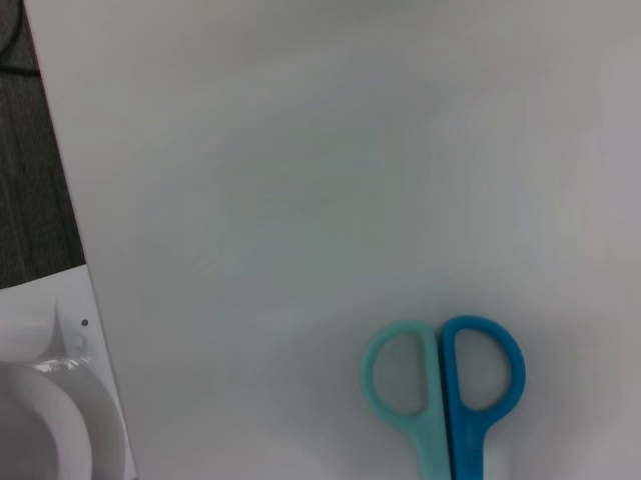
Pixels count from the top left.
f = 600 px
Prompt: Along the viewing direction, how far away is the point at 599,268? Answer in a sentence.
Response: It's roughly 20.3 cm from the lens.

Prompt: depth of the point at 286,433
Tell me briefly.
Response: 20.1 cm.

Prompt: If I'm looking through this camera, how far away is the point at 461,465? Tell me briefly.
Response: Around 19.2 cm.

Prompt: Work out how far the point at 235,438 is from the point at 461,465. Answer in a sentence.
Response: It comes to 7.3 cm.

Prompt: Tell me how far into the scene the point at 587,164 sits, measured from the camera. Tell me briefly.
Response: Close to 20.9 cm.

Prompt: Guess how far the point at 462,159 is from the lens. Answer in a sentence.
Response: It's 21.2 cm away.

